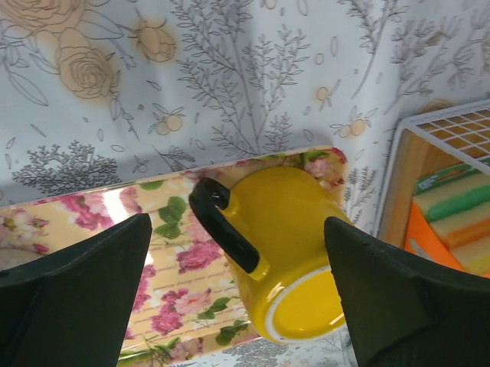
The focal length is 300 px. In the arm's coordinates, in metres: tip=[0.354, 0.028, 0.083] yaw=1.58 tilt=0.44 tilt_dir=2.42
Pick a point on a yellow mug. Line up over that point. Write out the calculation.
Yellow mug: pixel (266, 221)
Spot straight below the gripper: (212, 173)
Offset right in the picture: about 0.023 m
Offset up in the picture: about -0.015 m
Picture right, in the arm's axes = (cos(yaw), sin(yaw)) = (cos(1.58), sin(1.58)) = (-0.009, 1.000)
Picture up, in the arm's axes = (-sin(yaw), cos(yaw)) = (-1.000, -0.009)
Move = offset right * picture right + offset up * picture up = 0.023 * (-0.009, 1.000) + (-0.015) * (-1.000, -0.009) = (0.015, 0.023) m
New position = tip + move = (0.354, 0.028) + (0.015, 0.023) = (0.369, 0.051) m
Distance to move = sqrt(0.015^2 + 0.023^2) = 0.027 m
Lined up already (within 0.02 m)? 0.027 >= 0.02, so no
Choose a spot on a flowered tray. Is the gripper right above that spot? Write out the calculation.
Flowered tray: pixel (189, 313)
Spot straight below the gripper: (212, 173)
Offset right in the picture: about -0.025 m
Offset up in the picture: about -0.152 m
Picture right, in the arm's axes = (cos(yaw), sin(yaw)) = (cos(1.58), sin(1.58)) = (-0.009, 1.000)
Picture up, in the arm's axes = (-sin(yaw), cos(yaw)) = (-1.000, -0.009)
Move = offset right * picture right + offset up * picture up = -0.025 * (-0.009, 1.000) + (-0.152) * (-1.000, -0.009) = (0.152, -0.024) m
New position = tip + move = (0.354, 0.028) + (0.152, -0.024) = (0.506, 0.004) m
Distance to move = sqrt(0.152^2 + (-0.024)^2) = 0.154 m
Lined up (within 0.02 m)? 0.154 >= 0.02, so no
